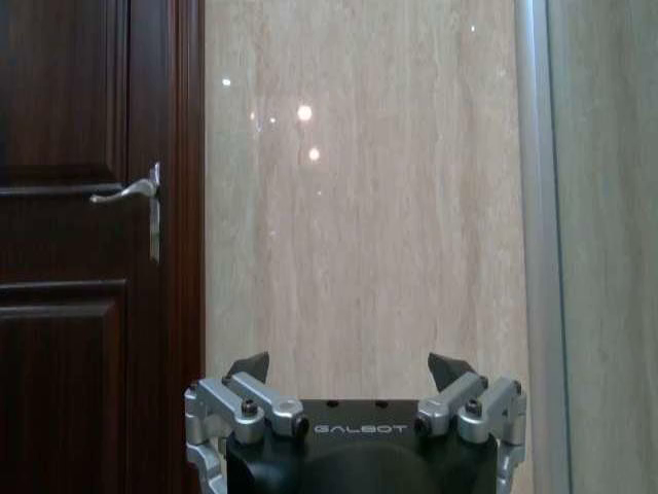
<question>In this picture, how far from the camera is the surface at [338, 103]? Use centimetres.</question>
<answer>The depth of the surface at [338, 103] is 53.6 centimetres.</answer>
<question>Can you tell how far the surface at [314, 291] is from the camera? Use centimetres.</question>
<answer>The range from the camera to the surface at [314, 291] is 52.2 centimetres.</answer>
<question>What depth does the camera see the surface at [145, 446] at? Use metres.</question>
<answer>From where the picture was taken, the surface at [145, 446] is about 0.609 metres away.</answer>
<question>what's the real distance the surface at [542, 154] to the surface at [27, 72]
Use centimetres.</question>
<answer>Measured in 3D, the distance from the surface at [542, 154] to the surface at [27, 72] is 93.0 centimetres.</answer>
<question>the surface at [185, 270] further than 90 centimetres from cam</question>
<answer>no</answer>
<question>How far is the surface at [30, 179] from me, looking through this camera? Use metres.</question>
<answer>The distance from the camera to the surface at [30, 179] is 0.627 metres.</answer>
